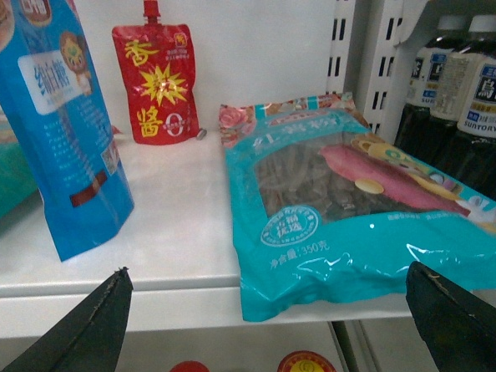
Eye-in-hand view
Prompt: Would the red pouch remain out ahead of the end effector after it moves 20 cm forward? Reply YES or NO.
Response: YES

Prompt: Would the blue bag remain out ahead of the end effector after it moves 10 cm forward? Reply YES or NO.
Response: YES

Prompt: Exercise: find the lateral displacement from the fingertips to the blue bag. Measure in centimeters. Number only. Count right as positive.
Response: -12.5

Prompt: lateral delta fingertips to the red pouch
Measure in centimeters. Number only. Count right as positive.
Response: -11.2

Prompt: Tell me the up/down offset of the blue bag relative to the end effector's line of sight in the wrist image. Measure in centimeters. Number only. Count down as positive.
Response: -0.7

